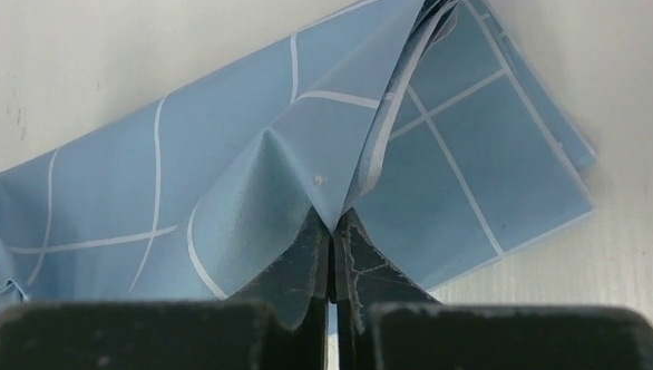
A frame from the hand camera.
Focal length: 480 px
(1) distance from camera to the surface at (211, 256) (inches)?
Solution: 6.3in
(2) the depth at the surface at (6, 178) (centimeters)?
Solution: 28.4cm
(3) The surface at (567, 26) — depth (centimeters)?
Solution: 22.7cm
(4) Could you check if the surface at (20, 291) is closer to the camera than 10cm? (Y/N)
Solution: N
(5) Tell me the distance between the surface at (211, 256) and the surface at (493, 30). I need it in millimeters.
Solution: 167mm
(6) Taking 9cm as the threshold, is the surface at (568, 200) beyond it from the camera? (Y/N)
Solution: Y
